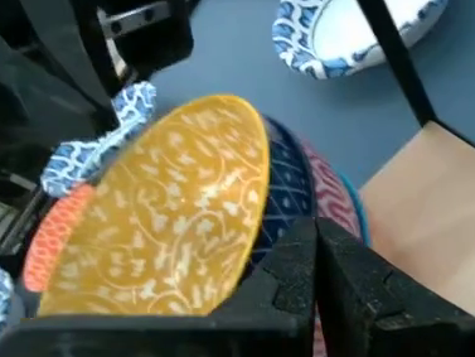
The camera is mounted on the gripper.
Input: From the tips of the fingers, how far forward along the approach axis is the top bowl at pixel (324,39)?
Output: 30.9 centimetres
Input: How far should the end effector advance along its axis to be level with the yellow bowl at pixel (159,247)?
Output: 6.6 centimetres
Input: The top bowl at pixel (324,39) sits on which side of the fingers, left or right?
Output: right
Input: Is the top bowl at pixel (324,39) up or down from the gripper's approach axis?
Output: up
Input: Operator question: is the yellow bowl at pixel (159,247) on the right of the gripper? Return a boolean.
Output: false
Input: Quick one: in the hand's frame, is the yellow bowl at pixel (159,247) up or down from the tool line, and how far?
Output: down 4.6 centimetres
